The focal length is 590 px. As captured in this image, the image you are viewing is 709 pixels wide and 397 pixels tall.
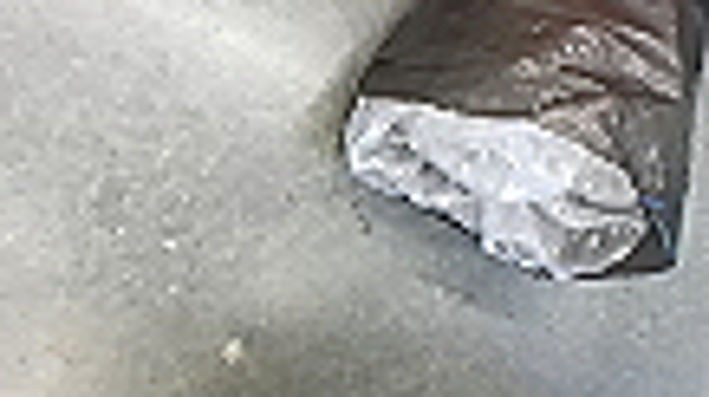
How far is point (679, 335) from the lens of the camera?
31.07 inches

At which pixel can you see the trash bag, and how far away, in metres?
(549,61), 0.430 metres

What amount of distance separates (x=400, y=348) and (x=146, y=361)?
0.248m

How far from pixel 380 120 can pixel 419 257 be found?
0.583 feet

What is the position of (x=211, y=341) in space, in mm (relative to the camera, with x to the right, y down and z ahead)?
(-131, 132, 555)

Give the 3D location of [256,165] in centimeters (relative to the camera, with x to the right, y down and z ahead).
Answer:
(-9.3, -3.1, 57.6)

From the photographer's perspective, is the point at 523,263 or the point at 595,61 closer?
the point at 595,61

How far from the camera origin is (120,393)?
0.530 meters

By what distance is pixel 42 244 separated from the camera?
0.512 metres

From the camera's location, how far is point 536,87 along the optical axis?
423 millimetres

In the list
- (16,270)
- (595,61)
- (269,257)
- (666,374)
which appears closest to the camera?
(595,61)

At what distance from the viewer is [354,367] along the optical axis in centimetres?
60.5

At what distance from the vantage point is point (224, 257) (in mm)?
562

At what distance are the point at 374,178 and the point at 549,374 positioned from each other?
0.345 metres

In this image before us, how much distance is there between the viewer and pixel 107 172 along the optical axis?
0.530 m

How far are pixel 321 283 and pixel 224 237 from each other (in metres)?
0.106

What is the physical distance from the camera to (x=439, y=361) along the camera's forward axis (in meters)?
0.640
